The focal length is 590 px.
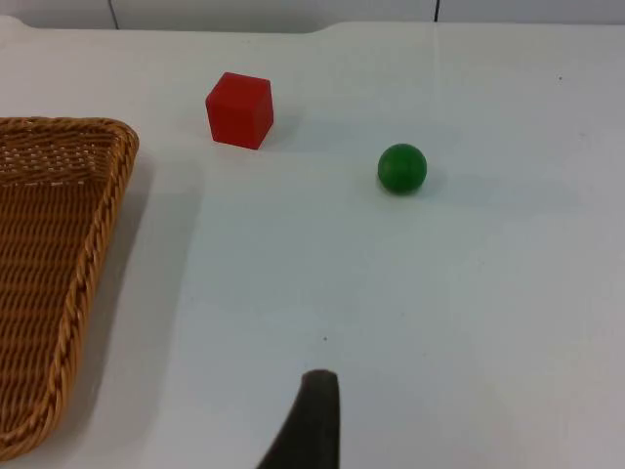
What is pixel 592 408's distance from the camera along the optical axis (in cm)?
39.9

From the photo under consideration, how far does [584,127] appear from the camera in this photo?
0.588 metres

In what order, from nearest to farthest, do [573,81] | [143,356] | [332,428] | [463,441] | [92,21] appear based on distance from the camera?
[332,428] < [463,441] < [143,356] < [573,81] < [92,21]

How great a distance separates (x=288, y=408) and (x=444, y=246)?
191 millimetres

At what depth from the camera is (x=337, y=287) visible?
0.471 m

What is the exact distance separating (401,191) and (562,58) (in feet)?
0.950

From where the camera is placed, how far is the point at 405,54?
683 millimetres

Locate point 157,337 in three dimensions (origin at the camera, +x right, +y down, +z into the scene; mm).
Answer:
(-115, 64, 446)

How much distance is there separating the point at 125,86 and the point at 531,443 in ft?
1.753

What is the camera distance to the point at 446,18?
724 mm

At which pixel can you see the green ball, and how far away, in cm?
[400, 169], 51.5 cm

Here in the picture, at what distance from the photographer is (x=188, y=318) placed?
456mm

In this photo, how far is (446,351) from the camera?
1.411 ft

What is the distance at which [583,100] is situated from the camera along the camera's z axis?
61.7 cm

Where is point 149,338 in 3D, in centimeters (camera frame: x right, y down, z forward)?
(-12.0, 6.5, 44.6)

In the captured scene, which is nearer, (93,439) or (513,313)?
(93,439)

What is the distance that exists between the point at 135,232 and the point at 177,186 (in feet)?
0.207

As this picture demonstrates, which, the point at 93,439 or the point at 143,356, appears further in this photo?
the point at 143,356
